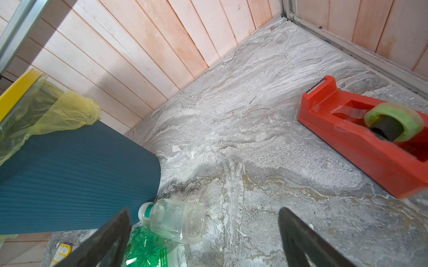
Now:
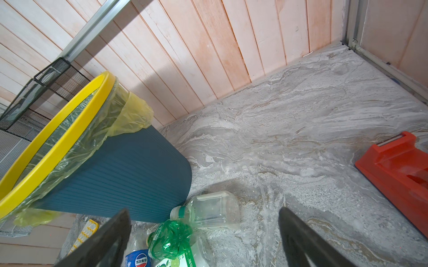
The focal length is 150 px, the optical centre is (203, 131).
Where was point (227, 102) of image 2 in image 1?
[187, 90]
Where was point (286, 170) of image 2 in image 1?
[243, 140]
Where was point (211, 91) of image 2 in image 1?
[171, 83]
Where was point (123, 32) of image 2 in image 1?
[58, 31]
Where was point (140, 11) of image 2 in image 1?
[72, 5]
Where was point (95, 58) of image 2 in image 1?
[33, 65]
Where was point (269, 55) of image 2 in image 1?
[219, 36]
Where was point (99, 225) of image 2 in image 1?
[72, 246]
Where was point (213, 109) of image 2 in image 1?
[176, 100]
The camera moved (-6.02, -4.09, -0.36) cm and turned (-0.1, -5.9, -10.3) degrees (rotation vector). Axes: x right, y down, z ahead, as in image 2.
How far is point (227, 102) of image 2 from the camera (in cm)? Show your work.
Match in image 1: (187, 90)
Lens distortion: small
Corrected for the turn = (187, 90) rotated by (0.1, 5.9, 10.3) degrees = (210, 89)
Disparity in x = 210 − 227 = -17 px
Pixels from centre = 210 − 203 = 7 px
Depth = (focal length × move right − pixels from centre × move ahead) / disparity = (150 × (-6.02) − 7 × (-0.36)) / (-17) = (-903 − (-2.52)) / (-17) = -900.48 / (-17) = 53.0 cm
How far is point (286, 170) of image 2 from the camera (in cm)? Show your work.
Match in image 1: (243, 140)
Lens distortion: small
Corrected for the turn = (243, 140) rotated by (0.1, 5.9, 10.3) degrees = (258, 149)
Disparity in x = 258 − 286 = -28 px
Pixels from centre = 258 − 203 = 55 px
Depth = (focal length × move right − pixels from centre × move ahead) / disparity = (150 × (-6.02) − 55 × (-0.36)) / (-28) = (-903 − (-19.8)) / (-28) = -883.2 / (-28) = 31.5 cm
